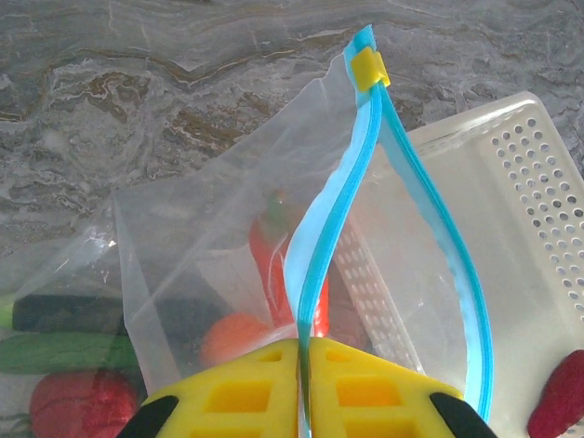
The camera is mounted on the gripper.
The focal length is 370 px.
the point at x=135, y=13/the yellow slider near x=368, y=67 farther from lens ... point at x=135, y=13
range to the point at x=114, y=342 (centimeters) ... 26
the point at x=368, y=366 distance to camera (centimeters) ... 7
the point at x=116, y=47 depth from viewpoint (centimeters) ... 34
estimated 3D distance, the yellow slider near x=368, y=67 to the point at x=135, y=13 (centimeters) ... 32
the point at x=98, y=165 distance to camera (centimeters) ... 31
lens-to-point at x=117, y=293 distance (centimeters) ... 28
